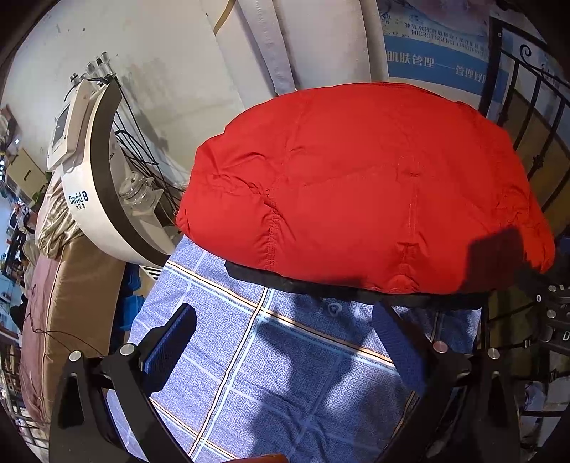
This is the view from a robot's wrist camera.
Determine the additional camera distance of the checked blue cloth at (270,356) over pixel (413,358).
About 0.268 m

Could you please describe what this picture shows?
A black robotic gripper reaches over a blue checked cloth towards a puffy red padded item, with a curved white device and cables to the left and black metalwork to the right.

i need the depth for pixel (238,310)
About 0.380 m

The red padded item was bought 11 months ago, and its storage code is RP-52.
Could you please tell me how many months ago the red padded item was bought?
11 months ago

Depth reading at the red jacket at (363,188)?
About 0.206 m

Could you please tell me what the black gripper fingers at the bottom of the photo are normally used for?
Grasping and holding objects

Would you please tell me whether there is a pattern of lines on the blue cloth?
Yes, there is.

